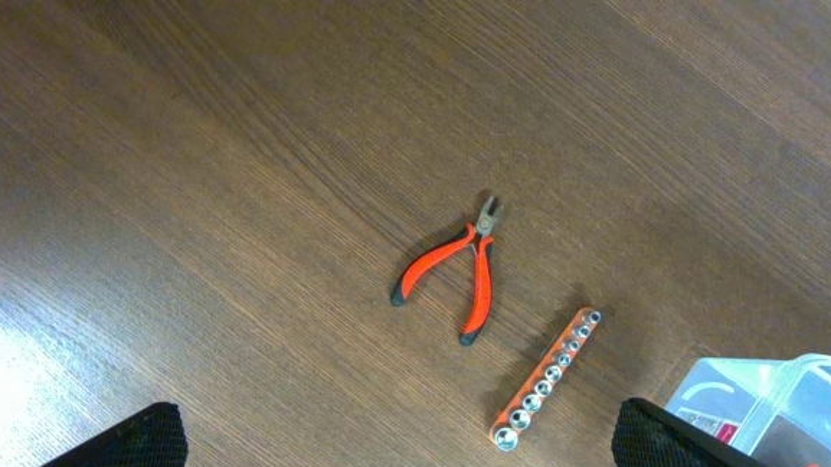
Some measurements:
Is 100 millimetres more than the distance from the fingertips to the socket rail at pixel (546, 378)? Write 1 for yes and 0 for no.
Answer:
0
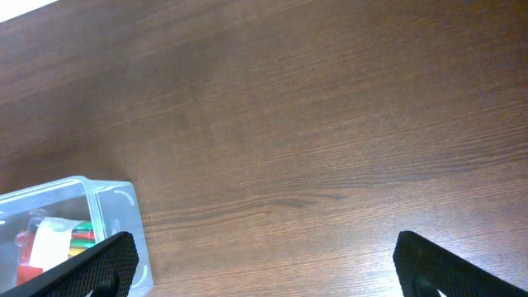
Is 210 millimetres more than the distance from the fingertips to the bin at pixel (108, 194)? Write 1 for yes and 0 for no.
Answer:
0
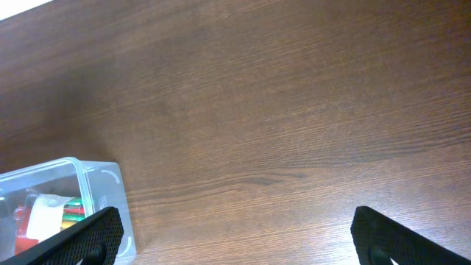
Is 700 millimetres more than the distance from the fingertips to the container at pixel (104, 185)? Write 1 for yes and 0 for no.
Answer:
1
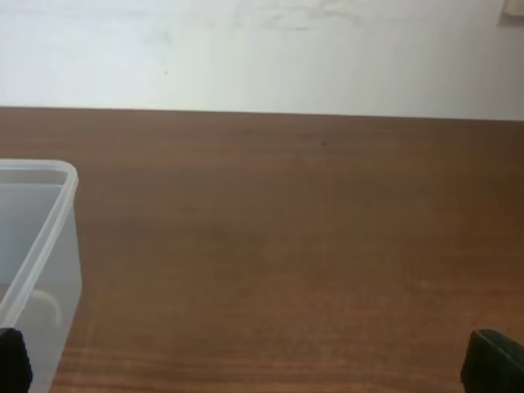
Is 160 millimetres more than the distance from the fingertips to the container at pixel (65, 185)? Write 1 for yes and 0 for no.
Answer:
0
